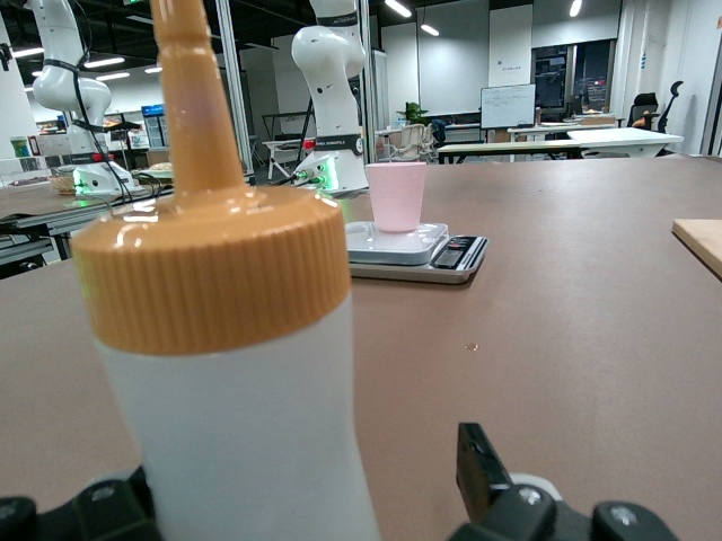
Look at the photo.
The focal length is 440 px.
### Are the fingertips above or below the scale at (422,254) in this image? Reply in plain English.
The fingertips appear below the scale at (422,254) in the image.

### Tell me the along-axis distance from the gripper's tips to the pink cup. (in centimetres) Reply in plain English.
39.0 cm forward.

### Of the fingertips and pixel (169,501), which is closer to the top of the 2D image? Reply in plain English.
The fingertips are nearer the top of the 2D image than pixel (169,501).

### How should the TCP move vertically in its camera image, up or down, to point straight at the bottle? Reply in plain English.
Up in the wrist-cam view.

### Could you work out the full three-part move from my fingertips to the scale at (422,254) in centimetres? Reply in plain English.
To get to the scale: 7.8 cm right, 4.3 cm up and 32.2 cm forward.

